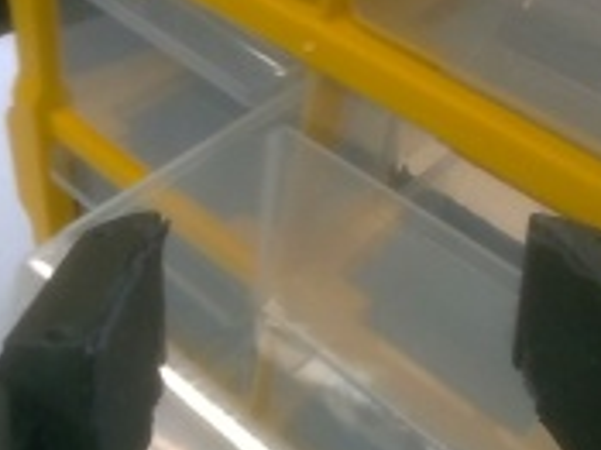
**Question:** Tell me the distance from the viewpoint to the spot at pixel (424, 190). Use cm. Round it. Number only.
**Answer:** 19

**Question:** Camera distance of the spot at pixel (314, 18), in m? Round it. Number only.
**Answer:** 0.19

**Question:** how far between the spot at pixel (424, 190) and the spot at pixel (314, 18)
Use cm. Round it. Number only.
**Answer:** 5

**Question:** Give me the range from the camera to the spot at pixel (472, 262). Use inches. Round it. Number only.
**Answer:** 7

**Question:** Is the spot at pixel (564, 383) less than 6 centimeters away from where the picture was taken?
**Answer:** no

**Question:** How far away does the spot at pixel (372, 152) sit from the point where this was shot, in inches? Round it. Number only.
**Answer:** 8

